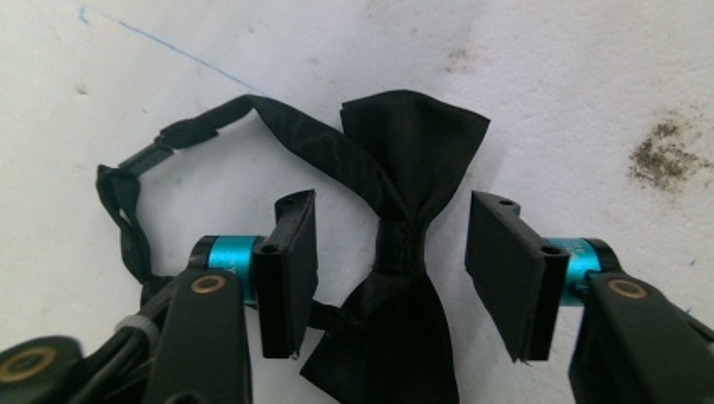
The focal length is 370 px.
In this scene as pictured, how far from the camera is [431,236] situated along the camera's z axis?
12.4cm

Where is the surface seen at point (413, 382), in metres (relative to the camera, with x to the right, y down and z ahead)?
(0.015, 0.048, 0.096)

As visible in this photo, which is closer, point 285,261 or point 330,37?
point 285,261

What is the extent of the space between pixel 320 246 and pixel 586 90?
0.346 ft

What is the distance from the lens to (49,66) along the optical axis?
0.499 feet

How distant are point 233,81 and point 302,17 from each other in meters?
0.036

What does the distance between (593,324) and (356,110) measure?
0.074m

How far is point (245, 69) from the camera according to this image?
0.141 metres

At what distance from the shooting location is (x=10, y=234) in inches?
5.65

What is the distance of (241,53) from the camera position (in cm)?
14.2

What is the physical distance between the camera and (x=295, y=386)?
4.49 inches

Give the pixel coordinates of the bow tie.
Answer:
(410, 253)

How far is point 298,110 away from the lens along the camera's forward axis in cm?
13.0

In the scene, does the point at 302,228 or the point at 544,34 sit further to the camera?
the point at 544,34

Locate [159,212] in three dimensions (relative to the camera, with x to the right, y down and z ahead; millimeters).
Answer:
(-75, 4, 137)

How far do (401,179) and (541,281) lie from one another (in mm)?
42

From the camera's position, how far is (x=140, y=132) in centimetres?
14.3

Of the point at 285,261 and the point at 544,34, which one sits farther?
the point at 544,34
